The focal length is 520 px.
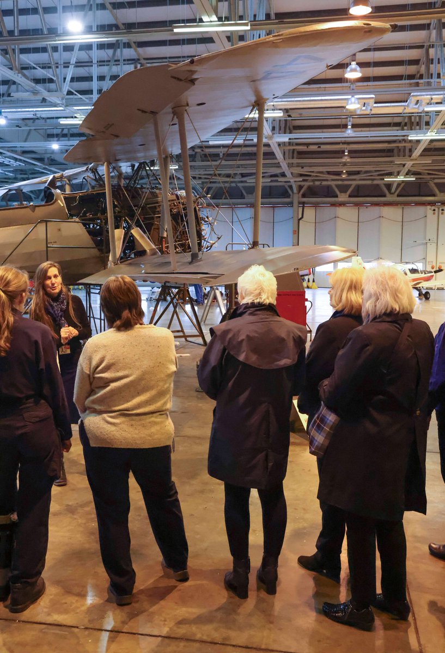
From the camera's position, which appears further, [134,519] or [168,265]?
[168,265]

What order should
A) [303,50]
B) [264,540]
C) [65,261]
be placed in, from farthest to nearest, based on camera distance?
1. [65,261]
2. [303,50]
3. [264,540]

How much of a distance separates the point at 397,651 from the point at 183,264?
5282mm

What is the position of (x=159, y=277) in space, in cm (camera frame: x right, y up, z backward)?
(-73, 58, -612)

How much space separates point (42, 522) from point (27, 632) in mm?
474

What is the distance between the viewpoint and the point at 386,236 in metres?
28.3

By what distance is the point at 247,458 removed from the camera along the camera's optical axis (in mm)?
2504

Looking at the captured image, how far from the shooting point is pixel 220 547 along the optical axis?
10.3 feet

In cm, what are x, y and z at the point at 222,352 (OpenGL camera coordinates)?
(0, -12, -252)

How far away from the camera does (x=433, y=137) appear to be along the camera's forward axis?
49.7 feet

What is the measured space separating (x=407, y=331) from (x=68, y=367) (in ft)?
8.73

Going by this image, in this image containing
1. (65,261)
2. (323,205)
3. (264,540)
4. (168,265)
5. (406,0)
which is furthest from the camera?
(323,205)

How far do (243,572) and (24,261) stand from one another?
21.9 ft

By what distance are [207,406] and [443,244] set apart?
25.3 metres

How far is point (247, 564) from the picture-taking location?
8.79 ft

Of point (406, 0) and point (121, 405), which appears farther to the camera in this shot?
point (406, 0)

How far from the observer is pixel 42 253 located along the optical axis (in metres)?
8.18

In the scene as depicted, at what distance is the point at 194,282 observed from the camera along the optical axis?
221 inches

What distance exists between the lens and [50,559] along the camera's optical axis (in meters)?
3.01

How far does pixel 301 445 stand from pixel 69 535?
92.1 inches

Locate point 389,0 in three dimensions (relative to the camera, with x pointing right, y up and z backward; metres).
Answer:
(3.39, 6.65, -10.65)

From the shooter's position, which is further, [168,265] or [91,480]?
[168,265]

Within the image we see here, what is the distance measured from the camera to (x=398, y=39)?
40.3 feet
